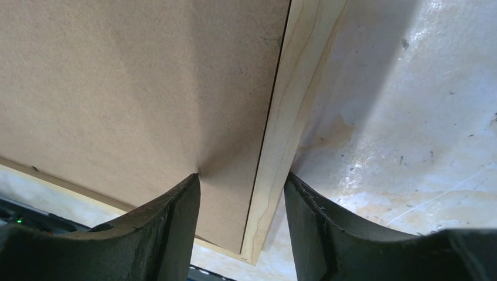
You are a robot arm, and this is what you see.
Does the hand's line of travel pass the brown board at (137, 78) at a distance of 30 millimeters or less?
No
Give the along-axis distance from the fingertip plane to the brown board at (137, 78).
Approx. 1.0 inches
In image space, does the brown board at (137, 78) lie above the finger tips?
Yes
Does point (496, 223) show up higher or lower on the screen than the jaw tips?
Lower
